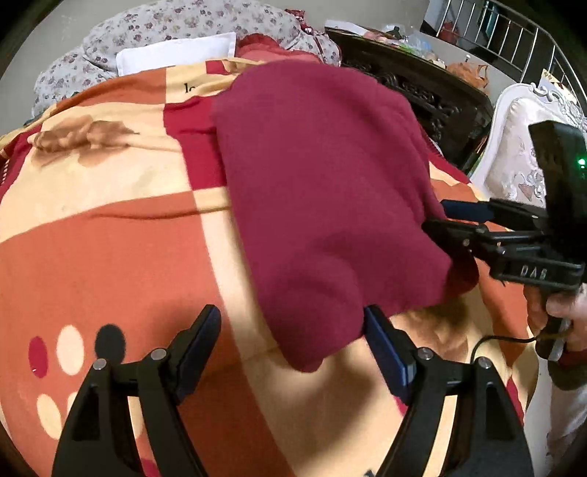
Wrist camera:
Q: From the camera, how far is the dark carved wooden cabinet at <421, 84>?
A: Approximately 678 millimetres
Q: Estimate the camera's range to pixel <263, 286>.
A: Approximately 123 millimetres
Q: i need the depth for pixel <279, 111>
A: Approximately 151 millimetres
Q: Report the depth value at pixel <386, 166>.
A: Approximately 151 millimetres
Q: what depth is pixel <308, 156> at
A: Approximately 139 millimetres
